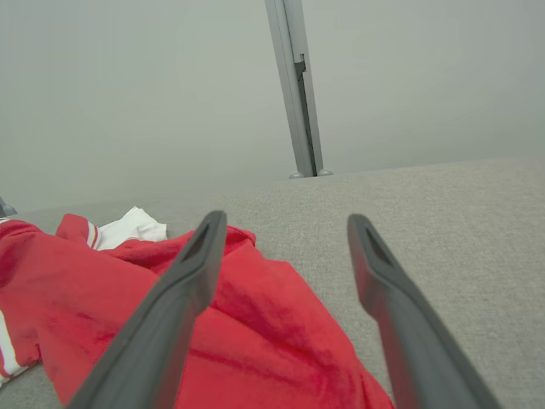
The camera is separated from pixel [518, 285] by 198 millimetres.
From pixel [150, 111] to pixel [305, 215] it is 557 millimetres.
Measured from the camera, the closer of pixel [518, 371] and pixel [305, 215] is pixel [518, 371].
